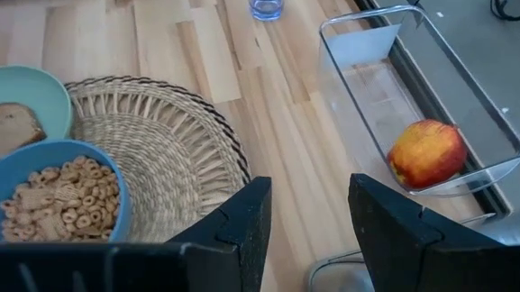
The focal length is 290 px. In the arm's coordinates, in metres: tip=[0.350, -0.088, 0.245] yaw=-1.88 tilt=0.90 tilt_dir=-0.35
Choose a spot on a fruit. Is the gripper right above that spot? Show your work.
Fruit: at (427, 153)
Where the gripper would land: (283, 266)
Offset right in the image ≈ 0.157 m
Offset up in the image ≈ 0.109 m
Image right, in the arm's axes = (cos(yaw), sin(yaw)) = (cos(-1.88), sin(-1.88)) = (-0.304, -0.953)
Image up, in the arm's axes = (-sin(yaw), cos(yaw)) = (0.953, -0.304)
Move = offset right × image right + offset up × image up = 0.157 × (-0.304, -0.953) + 0.109 × (0.953, -0.304) = (0.056, -0.183) m
Target = tip + move = (0.350, -0.088) + (0.056, -0.183) = (0.406, -0.271) m
Distance to move = √(0.056² + (-0.183)²) = 0.191 m
Lined up (within 0.02 m)? 0.191 ≥ 0.02, so no
